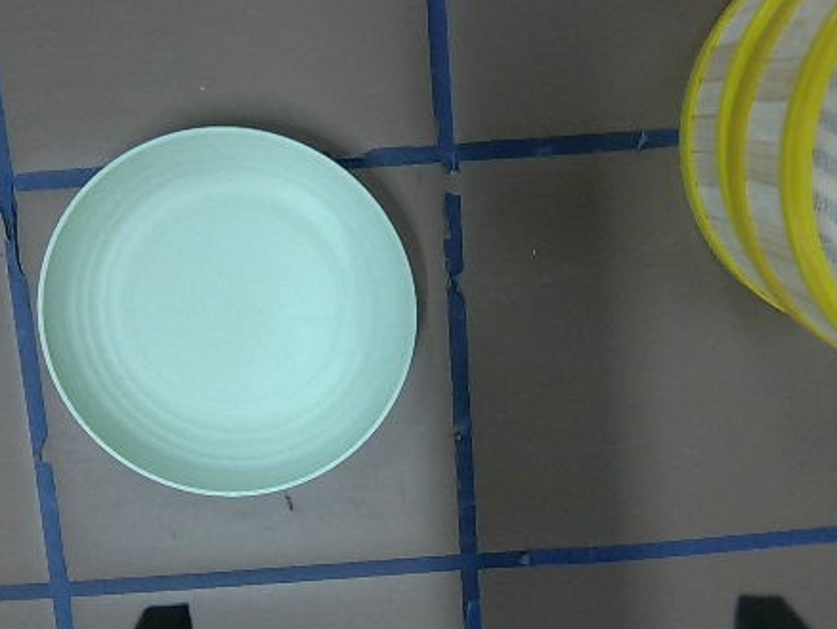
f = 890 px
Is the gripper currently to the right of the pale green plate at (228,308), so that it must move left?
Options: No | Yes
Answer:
Yes
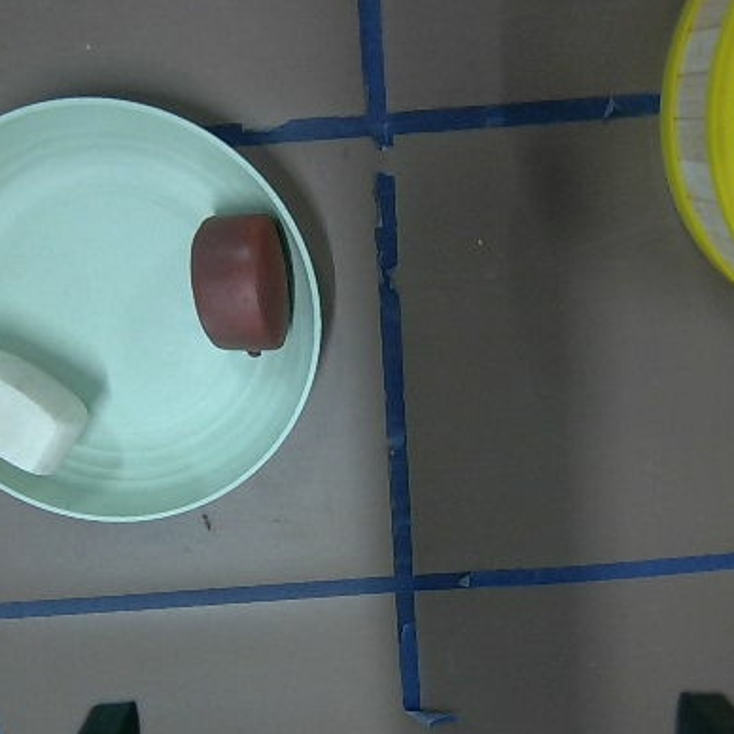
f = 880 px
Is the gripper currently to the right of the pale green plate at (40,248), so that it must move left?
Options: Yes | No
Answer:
Yes
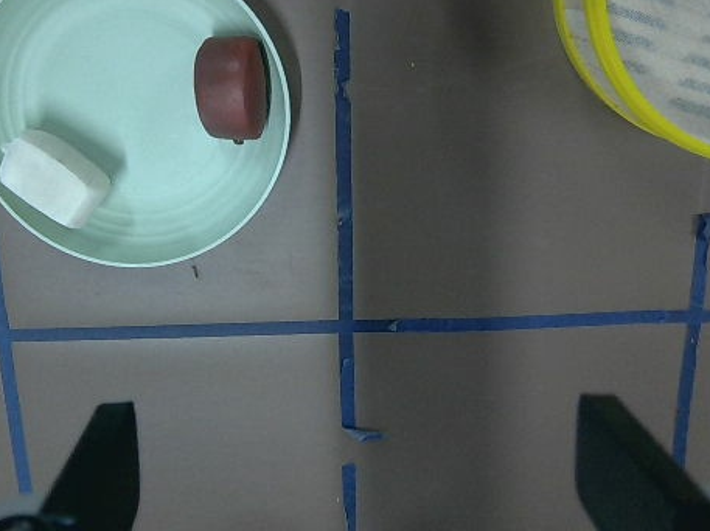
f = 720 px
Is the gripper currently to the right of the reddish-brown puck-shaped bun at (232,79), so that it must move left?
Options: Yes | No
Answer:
Yes
